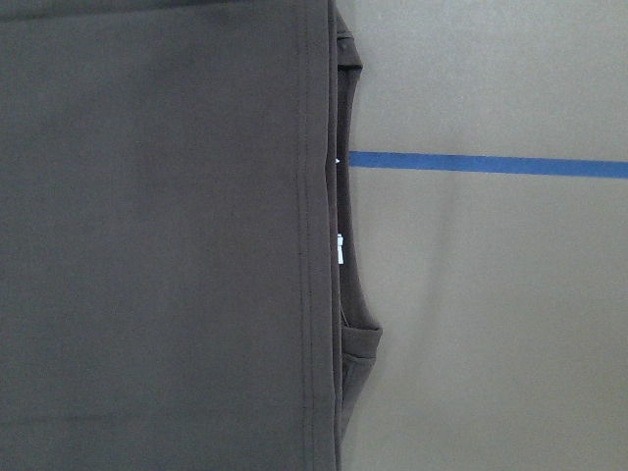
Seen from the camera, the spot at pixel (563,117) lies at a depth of 277 mm.
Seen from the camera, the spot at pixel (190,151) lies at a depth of 295 mm.
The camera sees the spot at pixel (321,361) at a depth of 287 mm.
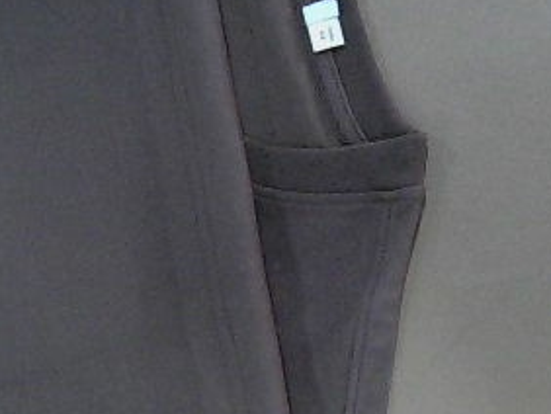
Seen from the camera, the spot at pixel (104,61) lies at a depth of 383 mm.
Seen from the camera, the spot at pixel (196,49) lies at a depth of 364 mm.
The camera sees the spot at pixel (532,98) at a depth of 317 mm.
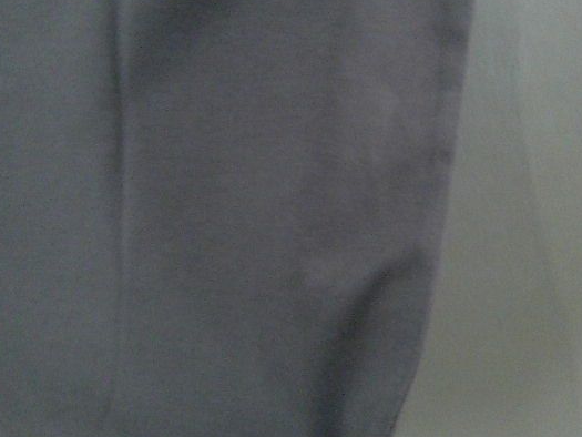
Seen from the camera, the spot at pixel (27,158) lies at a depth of 204 mm.
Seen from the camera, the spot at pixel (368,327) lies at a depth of 185 mm.
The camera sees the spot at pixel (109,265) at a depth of 201 mm.
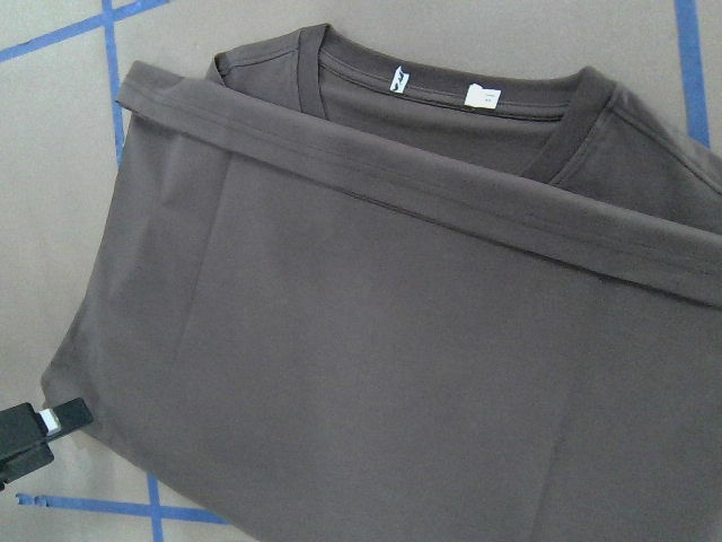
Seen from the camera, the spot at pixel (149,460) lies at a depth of 440 mm.
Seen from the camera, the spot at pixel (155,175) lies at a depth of 400 mm.
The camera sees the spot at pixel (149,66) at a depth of 404 mm.
